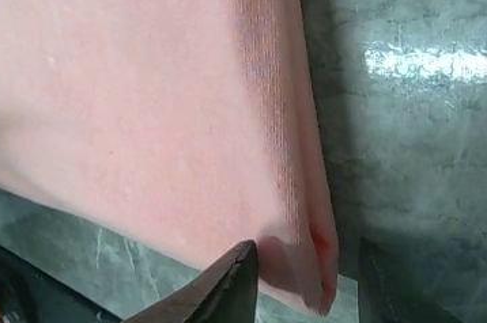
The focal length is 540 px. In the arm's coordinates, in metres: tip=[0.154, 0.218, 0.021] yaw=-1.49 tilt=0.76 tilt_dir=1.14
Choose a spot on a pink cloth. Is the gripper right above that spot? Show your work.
Pink cloth: pixel (104, 19)
Spot straight below the gripper: (306, 256)
Error right in the image ≈ -0.079 m
Error up in the image ≈ 0.055 m
Image right, in the arm's axes = (cos(yaw), sin(yaw)) = (cos(-1.49), sin(-1.49)) = (0.081, -0.997)
Image up, in the arm's axes = (-sin(yaw), cos(yaw)) = (0.997, 0.081)
Move = error right × image right + error up × image up = -0.079 × (0.081, -0.997) + 0.055 × (0.997, 0.081) = (0.048, 0.083) m
New position = tip + move = (0.154, 0.218) + (0.048, 0.083) = (0.202, 0.301) m
Length of the move = √(0.048² + 0.083²) = 0.096 m
Lined up (within 0.02 m)? 0.096 ≥ 0.02, so no
